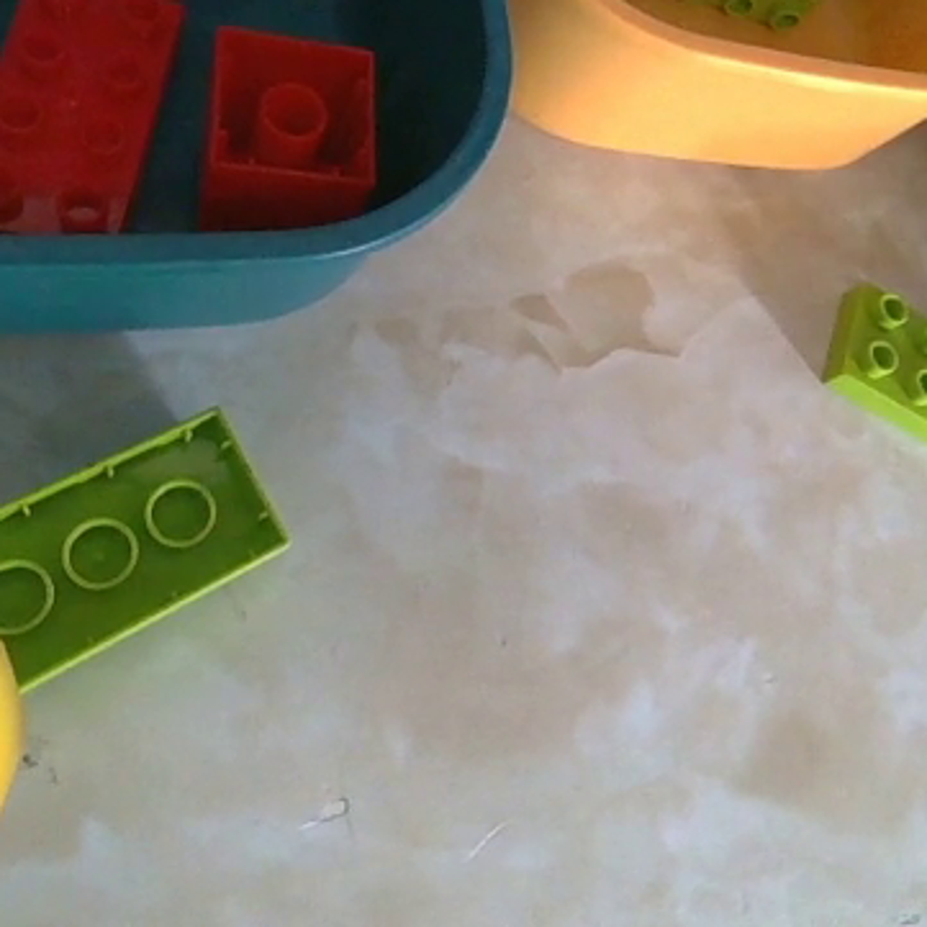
(1) From the camera's view, does the red bricks add to the count of things on the gripper's left side?
Solution: Yes
(2) Measuring the red bricks's sideways offset from the gripper along the camera's right-to-left axis, is it positive or negative?
Solution: Positive
